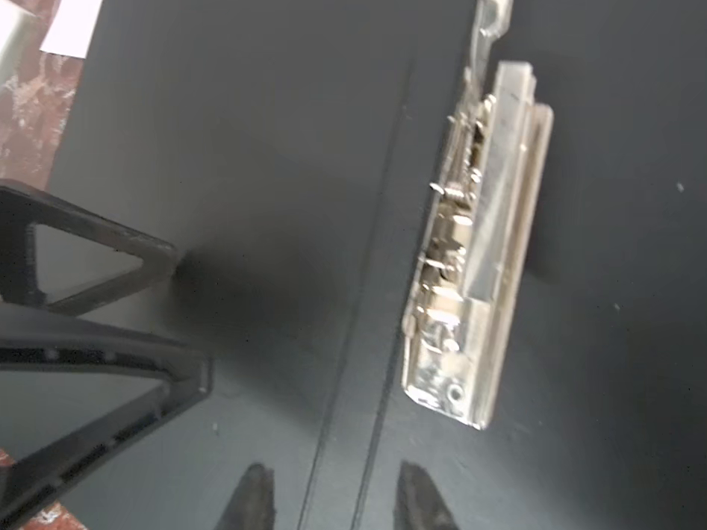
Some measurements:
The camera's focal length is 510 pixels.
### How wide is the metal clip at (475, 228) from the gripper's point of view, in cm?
about 3.4 cm

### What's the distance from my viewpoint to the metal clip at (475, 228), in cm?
about 16.5 cm

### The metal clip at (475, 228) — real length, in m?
about 0.110 m

